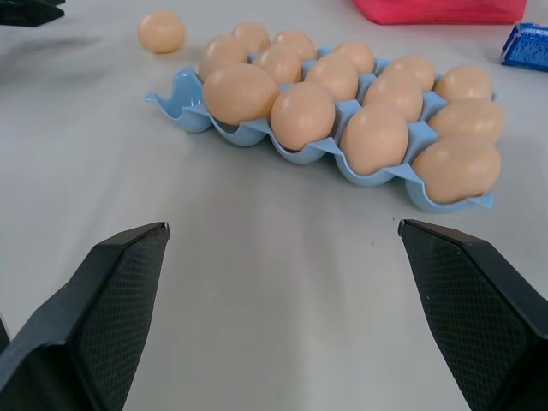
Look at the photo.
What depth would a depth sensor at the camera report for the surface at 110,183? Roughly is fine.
The distance between the camera and the surface at 110,183 comes out to 22 cm.

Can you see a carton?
yes

